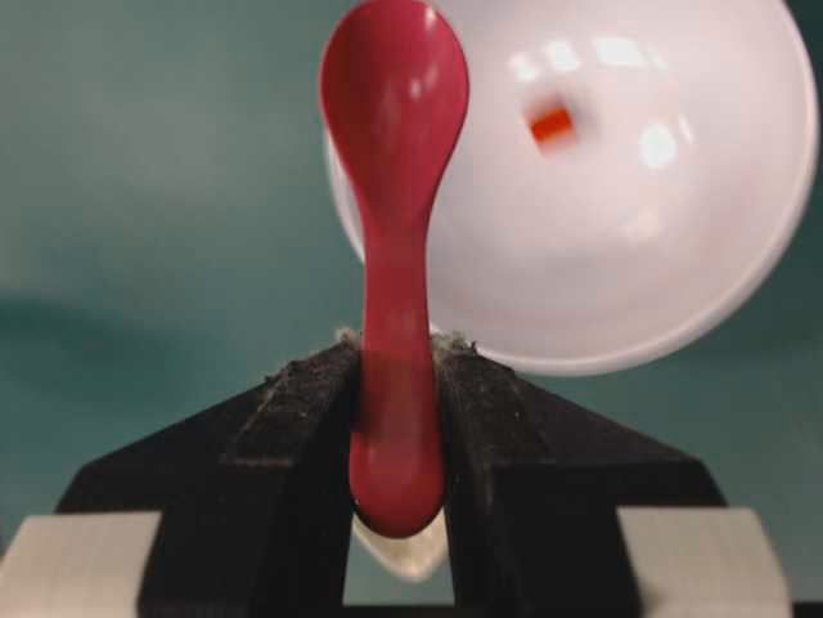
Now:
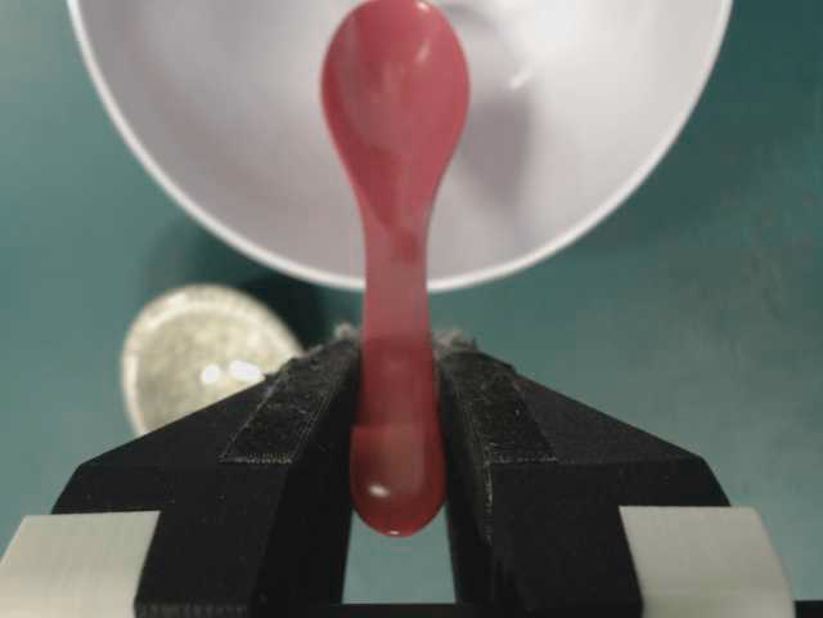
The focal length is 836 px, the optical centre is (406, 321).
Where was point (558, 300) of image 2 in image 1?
[697, 409]
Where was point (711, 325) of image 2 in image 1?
out of view
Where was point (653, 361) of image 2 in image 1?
[783, 468]
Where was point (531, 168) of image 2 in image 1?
[671, 290]
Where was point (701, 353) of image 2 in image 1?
out of view
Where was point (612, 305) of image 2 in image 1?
[745, 416]
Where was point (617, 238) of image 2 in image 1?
[750, 359]
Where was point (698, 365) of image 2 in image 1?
out of view
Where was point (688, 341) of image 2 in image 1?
[815, 453]
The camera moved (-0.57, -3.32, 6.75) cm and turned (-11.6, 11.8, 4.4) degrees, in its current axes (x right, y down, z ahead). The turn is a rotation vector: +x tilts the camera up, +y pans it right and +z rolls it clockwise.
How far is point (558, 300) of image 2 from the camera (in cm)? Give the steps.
Same point in image 1: (697, 409)
Lens distortion: small
With the camera's turn undone = (697, 409) rotated by (11.6, -11.8, -4.4) degrees = (514, 223)
Shift in y = 223 - 300 = -77 px
Pixels from centre = 223 - 321 = -98 px
Depth = (focal length * move down - pixels from centre * move ahead) / shift = (836 * (-3.32) - (-98) * 6.75) / (-77) = (-2775.52 - (-661.5)) / (-77) = -2114.02 / (-77) = 27.5 cm
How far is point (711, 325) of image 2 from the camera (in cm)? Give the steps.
Same point in image 1: out of view, so can't triangulate
Depth by eye: about 27.3 cm
